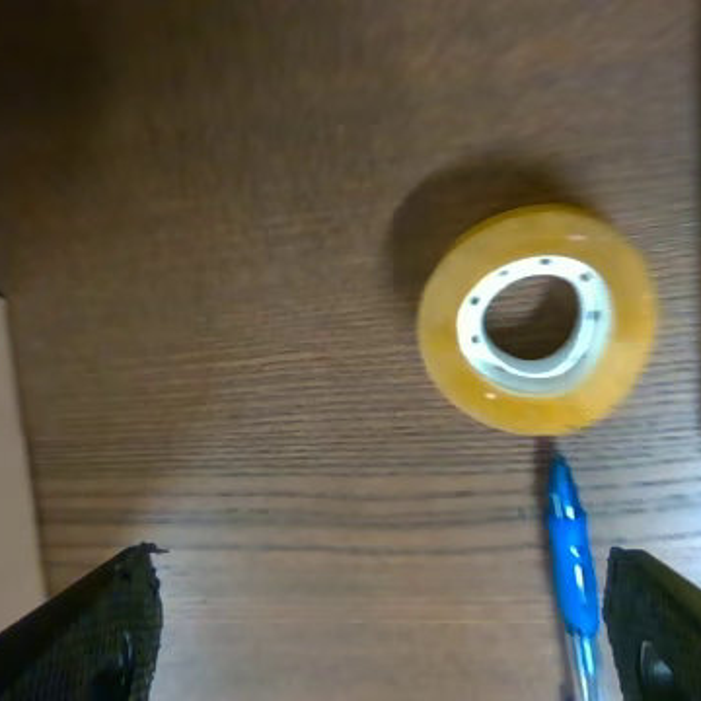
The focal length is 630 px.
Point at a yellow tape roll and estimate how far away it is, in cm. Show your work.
Pixel: (538, 398)
Edges: (477, 419), (599, 223)
Size in pixels = sqrt((599 - 477)^2 + (419 - 223)^2) = 231 px
Real size: about 5.5 cm
Depth = focal length * real size / size in pixels = 630 * 5.5 / 231 = 15.0 cm
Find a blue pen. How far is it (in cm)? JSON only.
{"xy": [563, 513], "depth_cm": 17.7}
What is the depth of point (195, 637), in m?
0.226
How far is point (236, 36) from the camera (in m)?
0.159
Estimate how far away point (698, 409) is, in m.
0.170
